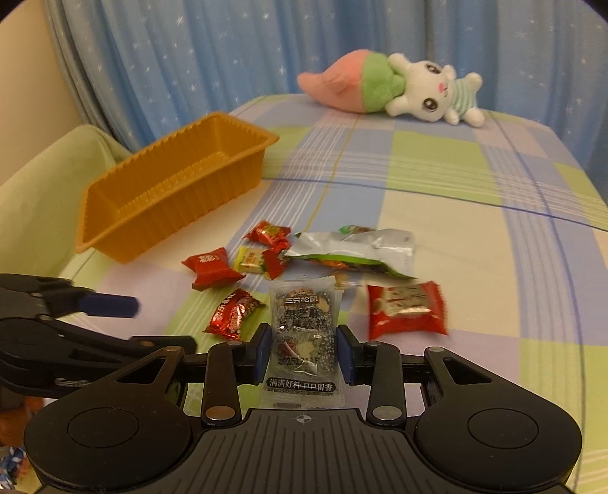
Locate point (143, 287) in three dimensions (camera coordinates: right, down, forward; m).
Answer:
(-0.176, 0.027, 0.277)

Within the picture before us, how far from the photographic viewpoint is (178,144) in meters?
0.417

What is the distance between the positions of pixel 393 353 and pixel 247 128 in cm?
35.9

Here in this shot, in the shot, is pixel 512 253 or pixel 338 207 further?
pixel 338 207

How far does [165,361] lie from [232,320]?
0.141 metres

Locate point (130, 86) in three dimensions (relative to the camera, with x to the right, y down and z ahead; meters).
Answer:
(-0.744, -0.763, 0.884)

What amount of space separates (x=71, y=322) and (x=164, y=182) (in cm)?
27.4

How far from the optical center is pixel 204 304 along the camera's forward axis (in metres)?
0.250

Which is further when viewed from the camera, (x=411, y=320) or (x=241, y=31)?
(x=241, y=31)

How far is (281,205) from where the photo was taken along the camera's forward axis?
0.331 m

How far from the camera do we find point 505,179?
0.306 metres

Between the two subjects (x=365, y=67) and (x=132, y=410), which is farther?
(x=365, y=67)

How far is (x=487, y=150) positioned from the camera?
36.1cm

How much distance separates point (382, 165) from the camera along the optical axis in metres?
0.360

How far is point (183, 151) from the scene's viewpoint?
0.427 meters

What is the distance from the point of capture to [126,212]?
39.4 cm

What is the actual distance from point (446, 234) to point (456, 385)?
0.761 feet

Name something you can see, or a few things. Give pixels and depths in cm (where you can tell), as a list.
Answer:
- silver-green pouch (357, 247): 23.8 cm
- larger red packet (404, 309): 18.3 cm
- red candy (233, 313): 22.1 cm
- orange tray (178, 190): 27.6 cm
- pale green seat (38, 190)
